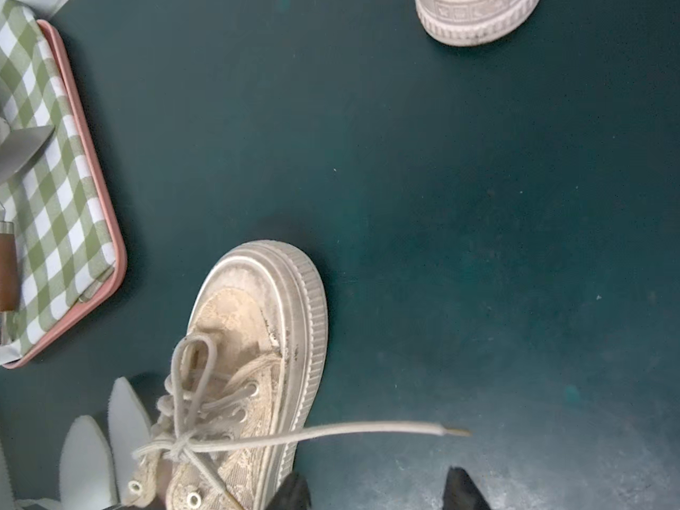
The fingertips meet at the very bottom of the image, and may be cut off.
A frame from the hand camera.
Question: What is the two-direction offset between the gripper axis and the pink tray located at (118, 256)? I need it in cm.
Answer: left: 23.2 centimeters, down: 3.2 centimeters

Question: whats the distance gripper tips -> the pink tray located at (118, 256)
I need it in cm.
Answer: 34.1 centimeters

